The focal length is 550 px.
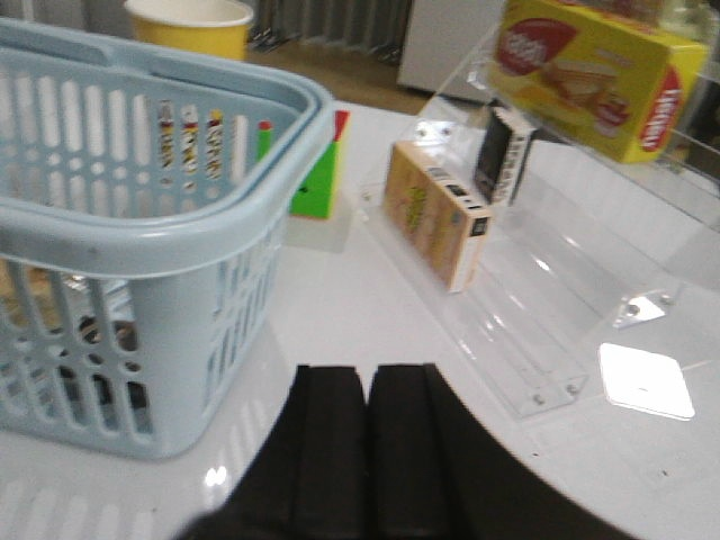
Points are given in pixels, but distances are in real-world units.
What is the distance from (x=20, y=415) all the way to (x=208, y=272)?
17.5 cm

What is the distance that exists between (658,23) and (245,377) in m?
0.416

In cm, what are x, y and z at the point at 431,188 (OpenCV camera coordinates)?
(7.0, -6.4, 51.4)

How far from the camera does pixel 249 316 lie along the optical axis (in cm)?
37.5

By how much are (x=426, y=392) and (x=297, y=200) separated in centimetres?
49.6

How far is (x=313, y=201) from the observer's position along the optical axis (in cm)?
58.6

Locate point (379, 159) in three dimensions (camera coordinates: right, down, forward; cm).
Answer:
(3.1, -13.2, 74.6)

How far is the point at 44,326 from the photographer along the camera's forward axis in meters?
0.272

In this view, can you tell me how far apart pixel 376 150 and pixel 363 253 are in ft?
0.845

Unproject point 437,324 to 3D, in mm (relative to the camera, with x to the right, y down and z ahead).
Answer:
(70, 59, 479)

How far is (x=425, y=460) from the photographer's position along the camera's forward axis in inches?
3.36

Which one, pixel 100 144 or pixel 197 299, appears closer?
pixel 197 299

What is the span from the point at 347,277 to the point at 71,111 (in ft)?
0.864

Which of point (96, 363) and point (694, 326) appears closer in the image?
point (96, 363)

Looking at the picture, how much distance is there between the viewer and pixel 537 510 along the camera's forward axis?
70 mm

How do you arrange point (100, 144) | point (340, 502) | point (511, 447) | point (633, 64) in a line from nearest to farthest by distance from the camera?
point (340, 502) < point (511, 447) < point (633, 64) < point (100, 144)

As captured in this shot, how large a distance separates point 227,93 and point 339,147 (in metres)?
0.182

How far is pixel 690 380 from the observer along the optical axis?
1.508 ft

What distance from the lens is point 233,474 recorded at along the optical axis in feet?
1.116

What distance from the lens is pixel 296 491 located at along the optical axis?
0.250 ft

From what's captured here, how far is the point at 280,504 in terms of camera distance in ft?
0.242

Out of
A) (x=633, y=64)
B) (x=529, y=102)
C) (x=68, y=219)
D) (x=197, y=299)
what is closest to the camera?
(x=68, y=219)
